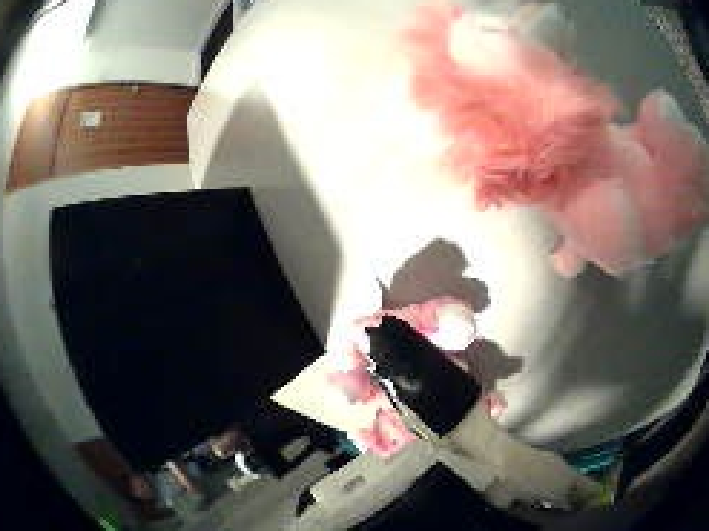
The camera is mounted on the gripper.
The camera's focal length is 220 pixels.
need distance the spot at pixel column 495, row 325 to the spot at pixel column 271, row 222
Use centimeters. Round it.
29

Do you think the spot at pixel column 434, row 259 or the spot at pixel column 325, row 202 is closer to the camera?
spot at pixel column 434, row 259

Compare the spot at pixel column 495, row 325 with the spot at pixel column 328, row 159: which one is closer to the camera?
spot at pixel column 495, row 325

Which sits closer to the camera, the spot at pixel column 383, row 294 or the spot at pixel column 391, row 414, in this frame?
spot at pixel column 391, row 414

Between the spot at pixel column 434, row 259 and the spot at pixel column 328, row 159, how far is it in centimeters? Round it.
14

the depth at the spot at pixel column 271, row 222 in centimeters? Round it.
29

